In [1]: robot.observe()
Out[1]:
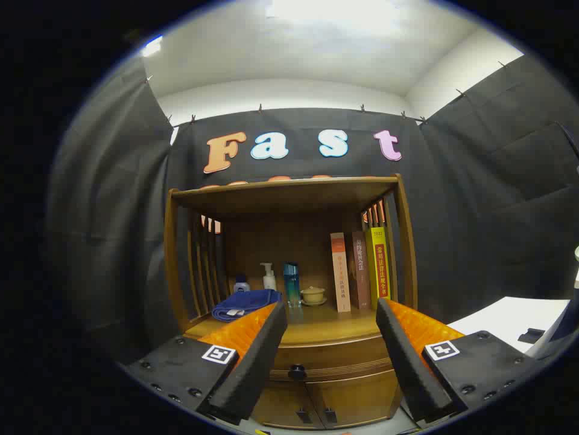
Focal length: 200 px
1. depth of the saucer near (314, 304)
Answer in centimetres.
62.6 centimetres
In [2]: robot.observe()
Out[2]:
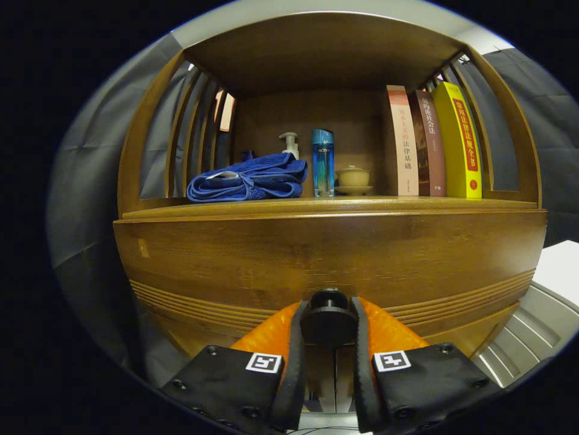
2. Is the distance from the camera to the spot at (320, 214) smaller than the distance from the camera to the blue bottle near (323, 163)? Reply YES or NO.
YES
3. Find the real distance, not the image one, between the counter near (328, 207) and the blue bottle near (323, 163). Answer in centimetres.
34.5 centimetres
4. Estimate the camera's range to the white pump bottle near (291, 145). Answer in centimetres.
48.3 centimetres
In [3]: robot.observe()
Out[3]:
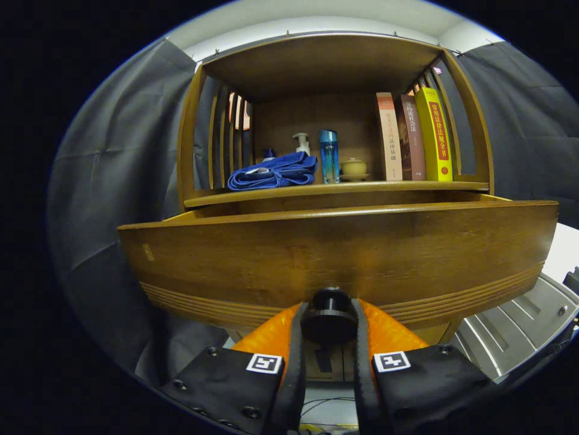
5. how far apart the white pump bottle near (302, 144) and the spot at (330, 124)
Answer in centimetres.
12.9 centimetres
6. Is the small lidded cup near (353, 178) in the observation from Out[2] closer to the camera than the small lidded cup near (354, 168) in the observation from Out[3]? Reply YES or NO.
YES
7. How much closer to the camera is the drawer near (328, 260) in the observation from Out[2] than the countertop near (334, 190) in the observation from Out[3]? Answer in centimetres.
14.0 centimetres
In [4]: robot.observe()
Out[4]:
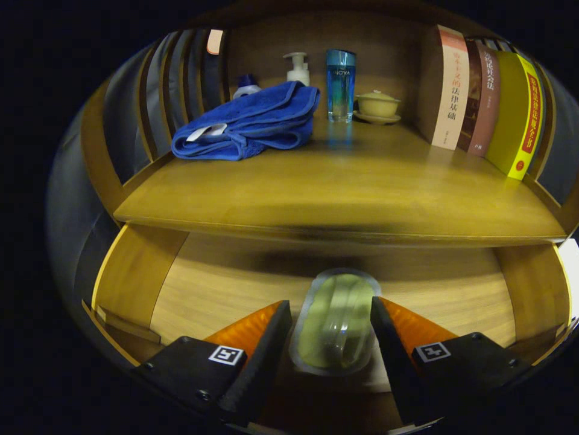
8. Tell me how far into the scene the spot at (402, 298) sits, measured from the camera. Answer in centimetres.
16.0 centimetres
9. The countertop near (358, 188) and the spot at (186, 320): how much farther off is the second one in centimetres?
4.6 centimetres
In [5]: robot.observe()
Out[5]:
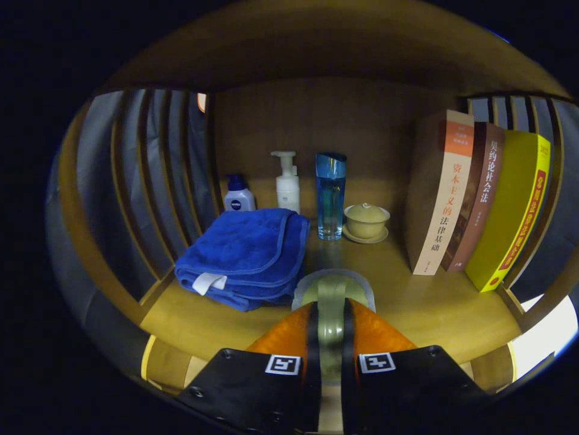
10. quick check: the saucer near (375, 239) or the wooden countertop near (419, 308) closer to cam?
the wooden countertop
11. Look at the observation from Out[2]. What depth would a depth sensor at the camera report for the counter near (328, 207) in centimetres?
13.9 centimetres
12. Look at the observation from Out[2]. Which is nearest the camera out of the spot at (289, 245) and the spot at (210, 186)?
the spot at (289, 245)
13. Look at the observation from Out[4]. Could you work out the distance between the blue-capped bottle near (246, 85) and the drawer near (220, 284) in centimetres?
42.4 centimetres
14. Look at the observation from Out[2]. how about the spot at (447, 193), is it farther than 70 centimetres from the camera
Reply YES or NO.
NO
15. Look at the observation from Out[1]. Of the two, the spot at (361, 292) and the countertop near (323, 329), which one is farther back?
the spot at (361, 292)
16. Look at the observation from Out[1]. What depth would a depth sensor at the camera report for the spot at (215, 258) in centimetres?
66.5 centimetres
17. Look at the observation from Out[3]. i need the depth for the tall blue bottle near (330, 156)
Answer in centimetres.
56.2 centimetres
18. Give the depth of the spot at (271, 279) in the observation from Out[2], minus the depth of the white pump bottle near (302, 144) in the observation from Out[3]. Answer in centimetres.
-44.3 centimetres
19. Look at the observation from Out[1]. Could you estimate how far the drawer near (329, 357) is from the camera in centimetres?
31.9 centimetres
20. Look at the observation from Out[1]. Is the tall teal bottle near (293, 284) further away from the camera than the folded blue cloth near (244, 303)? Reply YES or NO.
YES
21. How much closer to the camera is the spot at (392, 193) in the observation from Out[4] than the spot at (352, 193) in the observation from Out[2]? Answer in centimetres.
29.6 centimetres
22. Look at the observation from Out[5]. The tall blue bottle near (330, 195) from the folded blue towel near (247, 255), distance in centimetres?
18.8 centimetres
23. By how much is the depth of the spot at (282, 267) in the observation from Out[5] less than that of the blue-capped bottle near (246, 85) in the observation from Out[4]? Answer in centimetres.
8.5 centimetres
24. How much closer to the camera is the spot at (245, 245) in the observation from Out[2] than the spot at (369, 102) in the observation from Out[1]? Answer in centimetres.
141.7 centimetres
